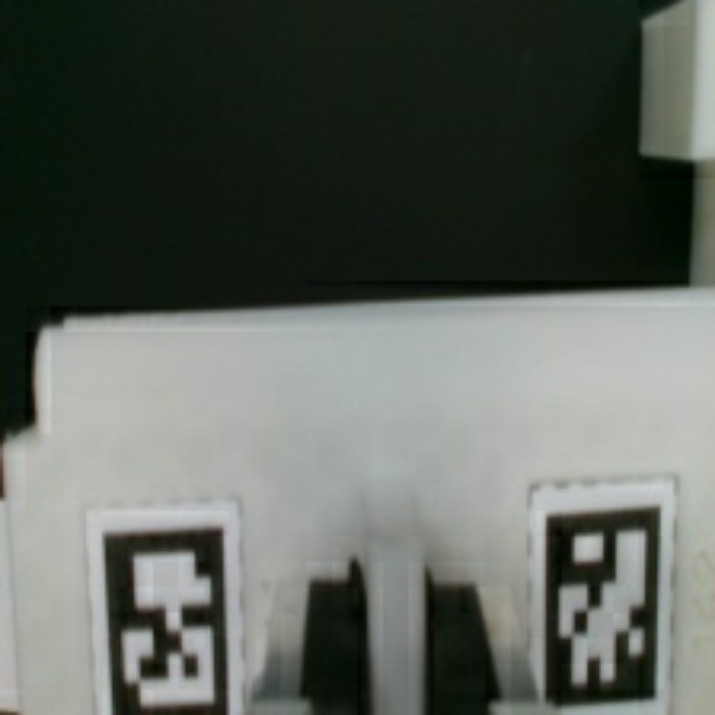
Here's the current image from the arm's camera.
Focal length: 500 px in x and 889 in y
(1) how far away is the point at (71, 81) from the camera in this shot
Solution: Approx. 0.160 meters
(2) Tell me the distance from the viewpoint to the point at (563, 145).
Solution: Approx. 0.148 meters
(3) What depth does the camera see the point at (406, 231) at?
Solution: Approx. 0.156 meters
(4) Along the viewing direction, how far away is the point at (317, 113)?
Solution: Approx. 0.154 meters
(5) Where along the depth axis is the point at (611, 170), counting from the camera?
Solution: Approx. 0.148 meters
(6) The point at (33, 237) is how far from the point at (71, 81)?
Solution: Approx. 0.033 meters
